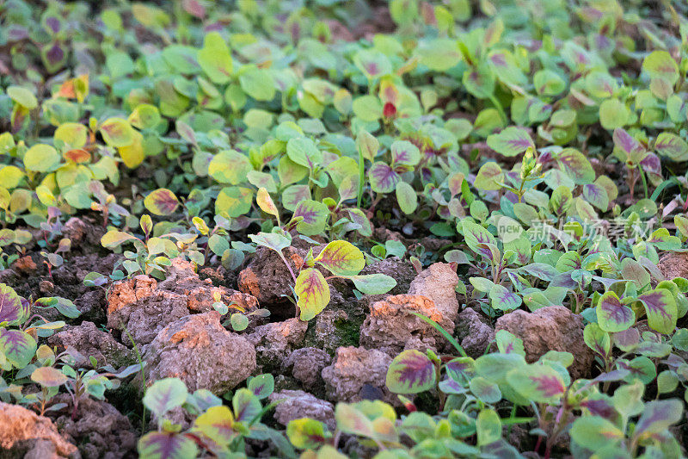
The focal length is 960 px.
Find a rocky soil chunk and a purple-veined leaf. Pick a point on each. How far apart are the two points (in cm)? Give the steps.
Rocky soil chunk: pixel (164, 301), depth ≈ 56.5 cm
Purple-veined leaf: pixel (537, 382), depth ≈ 46.1 cm
Offset in the image plane ≈ 20.1 cm
Depth offset = 56.5 - 46.1 = 10.4 cm
Distance = sqrt(offset in the image plane^2 + depth offset^2) = sqrt(20.1^2 + 10.4^2) = 22.6 cm
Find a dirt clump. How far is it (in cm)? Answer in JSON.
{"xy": [199, 354], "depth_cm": 51.3}
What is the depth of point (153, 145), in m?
0.745
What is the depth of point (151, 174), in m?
0.749
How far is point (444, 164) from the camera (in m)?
0.690
